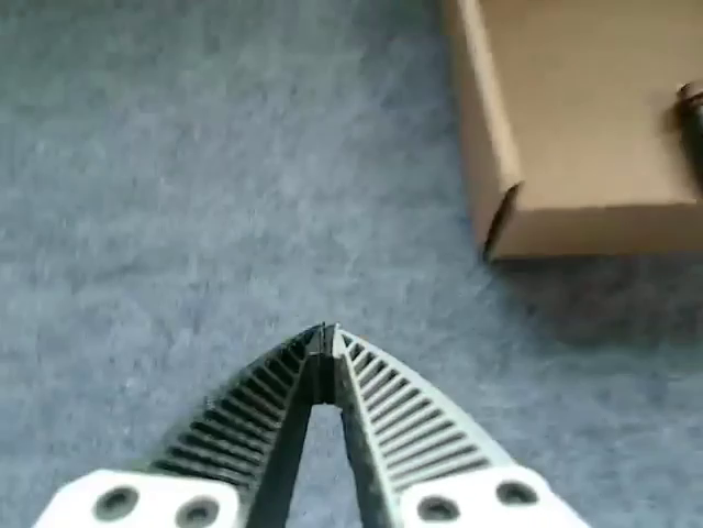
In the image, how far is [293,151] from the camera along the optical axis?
24.2 cm

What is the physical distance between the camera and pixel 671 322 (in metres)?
0.194

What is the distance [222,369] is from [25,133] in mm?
176

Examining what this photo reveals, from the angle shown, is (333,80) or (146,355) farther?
(333,80)

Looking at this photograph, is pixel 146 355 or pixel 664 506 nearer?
pixel 664 506

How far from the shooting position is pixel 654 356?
190mm

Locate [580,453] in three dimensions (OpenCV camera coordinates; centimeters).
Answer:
(8.4, 6.9, 18.1)

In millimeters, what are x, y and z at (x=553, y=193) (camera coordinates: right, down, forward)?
(88, -31, 217)

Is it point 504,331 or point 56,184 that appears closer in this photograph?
point 504,331

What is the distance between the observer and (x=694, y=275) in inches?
7.85

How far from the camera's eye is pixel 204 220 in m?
0.233

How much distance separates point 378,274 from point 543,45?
0.462 feet

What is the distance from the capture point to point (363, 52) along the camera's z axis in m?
0.261

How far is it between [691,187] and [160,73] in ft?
0.868

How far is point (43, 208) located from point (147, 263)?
0.067 meters

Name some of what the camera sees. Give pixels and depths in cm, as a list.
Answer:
- carpet (164, 165): 24.8 cm

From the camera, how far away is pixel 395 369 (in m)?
0.107

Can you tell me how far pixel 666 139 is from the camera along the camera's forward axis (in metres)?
0.220
